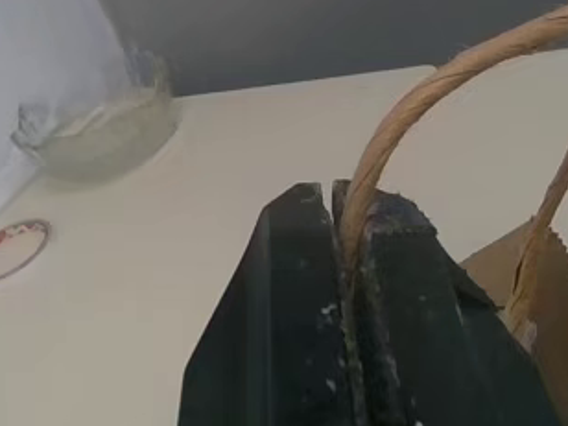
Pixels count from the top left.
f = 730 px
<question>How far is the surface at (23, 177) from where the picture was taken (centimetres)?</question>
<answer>75.5cm.</answer>
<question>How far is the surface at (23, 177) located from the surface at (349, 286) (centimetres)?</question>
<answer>73.7cm.</answer>
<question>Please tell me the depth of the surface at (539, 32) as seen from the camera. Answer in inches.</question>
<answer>3.6in.</answer>
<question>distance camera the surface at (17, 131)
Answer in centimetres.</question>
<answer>72.8cm.</answer>
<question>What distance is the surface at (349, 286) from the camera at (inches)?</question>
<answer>2.9in.</answer>
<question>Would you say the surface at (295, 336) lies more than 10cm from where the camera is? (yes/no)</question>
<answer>No.</answer>
